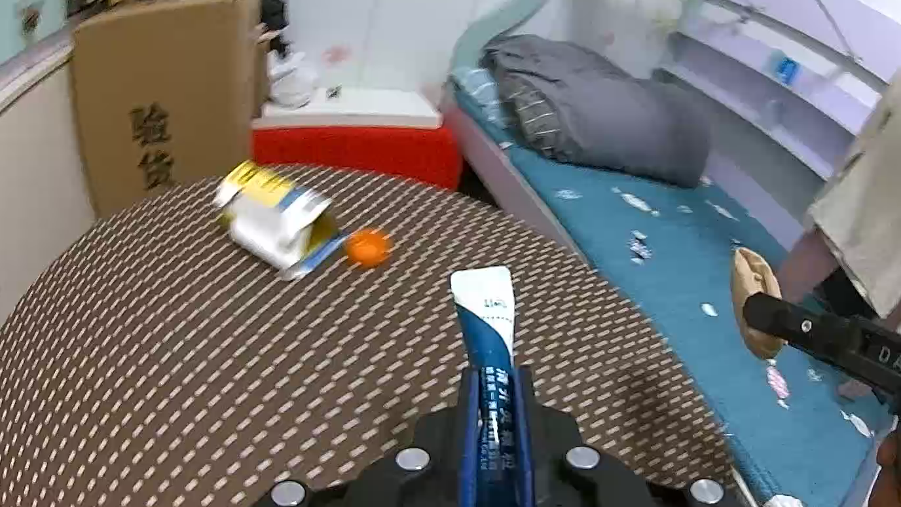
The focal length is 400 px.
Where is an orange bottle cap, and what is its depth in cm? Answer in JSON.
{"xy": [366, 247], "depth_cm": 28.5}
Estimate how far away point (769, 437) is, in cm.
61.5
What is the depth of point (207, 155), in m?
0.750
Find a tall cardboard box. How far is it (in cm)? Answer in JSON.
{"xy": [169, 129], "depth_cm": 64.5}
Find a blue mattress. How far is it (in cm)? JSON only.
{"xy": [799, 445], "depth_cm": 61.2}
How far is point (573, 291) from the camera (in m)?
0.333
